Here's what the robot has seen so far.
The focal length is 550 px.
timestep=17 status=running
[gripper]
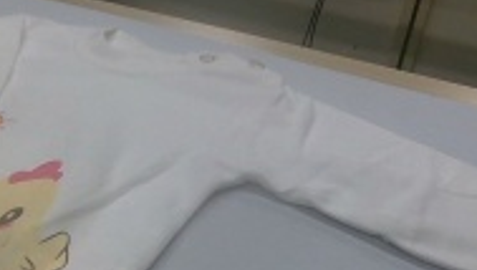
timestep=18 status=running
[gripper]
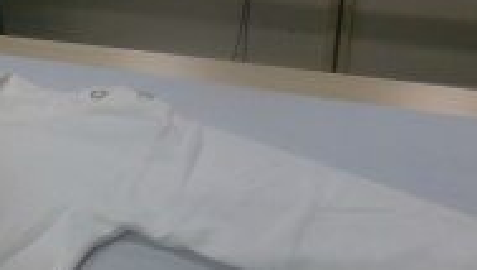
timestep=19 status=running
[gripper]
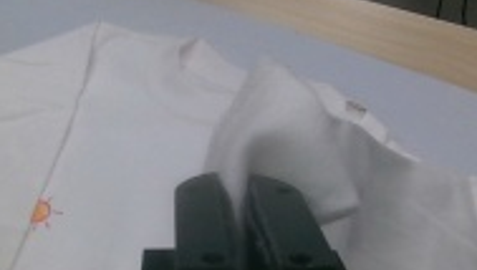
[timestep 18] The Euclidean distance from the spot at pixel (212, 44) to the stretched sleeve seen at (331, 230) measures 1354 millimetres.
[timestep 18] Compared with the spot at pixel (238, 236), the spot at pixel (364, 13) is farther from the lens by 1215 millimetres.
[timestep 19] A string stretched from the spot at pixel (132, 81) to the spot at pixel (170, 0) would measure 119 millimetres.
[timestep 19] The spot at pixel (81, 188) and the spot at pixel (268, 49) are 169 millimetres apart.
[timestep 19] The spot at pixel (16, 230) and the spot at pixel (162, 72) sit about 149 millimetres from each other.
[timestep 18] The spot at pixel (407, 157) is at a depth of 343 millimetres.
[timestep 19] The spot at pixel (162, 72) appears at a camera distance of 371 millimetres.
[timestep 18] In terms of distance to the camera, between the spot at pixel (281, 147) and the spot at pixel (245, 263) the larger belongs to the spot at pixel (281, 147).
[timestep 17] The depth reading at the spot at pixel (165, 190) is 261 millimetres.
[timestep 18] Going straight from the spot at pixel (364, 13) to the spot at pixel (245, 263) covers 1324 millimetres.
